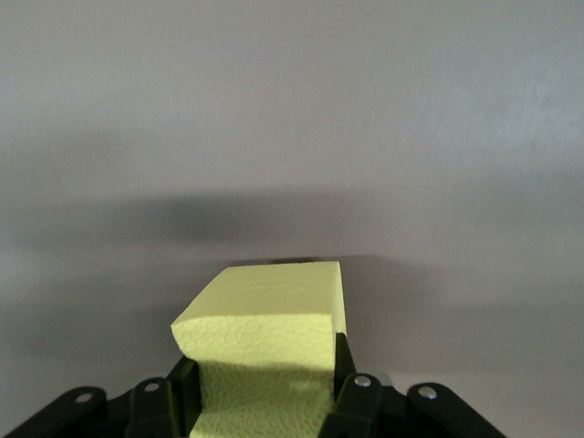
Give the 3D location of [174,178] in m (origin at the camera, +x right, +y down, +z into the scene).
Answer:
(-0.074, -0.026, 0.218)

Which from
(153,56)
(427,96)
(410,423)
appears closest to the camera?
(410,423)

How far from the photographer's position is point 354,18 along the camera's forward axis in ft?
0.605

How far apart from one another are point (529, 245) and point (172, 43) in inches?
9.00

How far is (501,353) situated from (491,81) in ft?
0.482

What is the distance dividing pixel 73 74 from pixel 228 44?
0.104 metres

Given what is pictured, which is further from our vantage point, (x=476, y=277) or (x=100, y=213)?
(x=100, y=213)

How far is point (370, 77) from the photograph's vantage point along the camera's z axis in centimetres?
18.7

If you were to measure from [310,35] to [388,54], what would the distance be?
0.141 feet

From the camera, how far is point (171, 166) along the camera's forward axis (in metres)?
0.217

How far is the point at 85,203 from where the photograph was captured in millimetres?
233

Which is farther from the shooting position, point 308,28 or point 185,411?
point 308,28

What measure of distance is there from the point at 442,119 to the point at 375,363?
0.473 ft

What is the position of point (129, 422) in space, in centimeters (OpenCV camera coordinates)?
(-4.8, 5.8, 10.1)

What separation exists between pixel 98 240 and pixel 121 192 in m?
0.038

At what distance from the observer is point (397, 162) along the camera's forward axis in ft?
0.628

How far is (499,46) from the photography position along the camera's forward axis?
174mm

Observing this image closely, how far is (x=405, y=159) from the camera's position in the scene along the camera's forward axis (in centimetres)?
19.0

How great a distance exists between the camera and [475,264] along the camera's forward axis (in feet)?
0.628

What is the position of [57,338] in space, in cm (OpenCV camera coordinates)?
(-17.2, 8.6, 25.4)

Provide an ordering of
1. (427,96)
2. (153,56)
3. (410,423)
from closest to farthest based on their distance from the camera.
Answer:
1. (410,423)
2. (427,96)
3. (153,56)

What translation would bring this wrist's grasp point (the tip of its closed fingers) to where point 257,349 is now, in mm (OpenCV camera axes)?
(-2, -16, -44)

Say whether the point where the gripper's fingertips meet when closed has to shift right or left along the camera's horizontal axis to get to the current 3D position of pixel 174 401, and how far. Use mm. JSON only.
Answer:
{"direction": "left", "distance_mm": 27}

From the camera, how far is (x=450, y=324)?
7.83 inches

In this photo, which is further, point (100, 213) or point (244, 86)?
point (100, 213)

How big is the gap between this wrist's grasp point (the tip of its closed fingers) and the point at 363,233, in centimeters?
8.1

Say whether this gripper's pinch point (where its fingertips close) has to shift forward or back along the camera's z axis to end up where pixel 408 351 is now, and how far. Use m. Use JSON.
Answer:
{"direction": "forward", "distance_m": 0.042}
